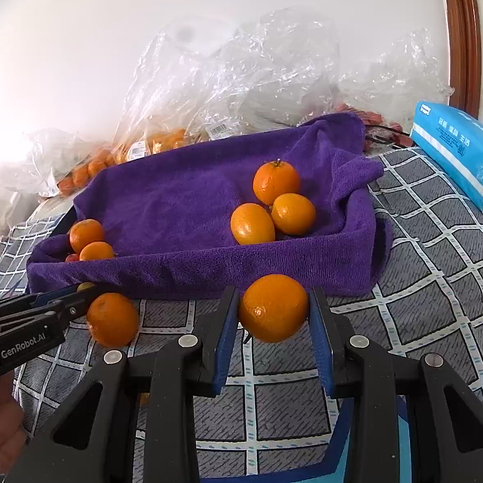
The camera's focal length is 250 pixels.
- Tell me if the large orange at (272, 313) would slide into a 1 centimetre opening without touching the sides. Return JSON.
- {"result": false}
- For this image, determine the depth of the large orange at (272, 313). In cm, please. Return JSON.
- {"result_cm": 10.2}
- Which has the larger distance to the camera, the yellow fruit at (251, 225) or the purple towel? Return JSON.
- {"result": "purple towel"}
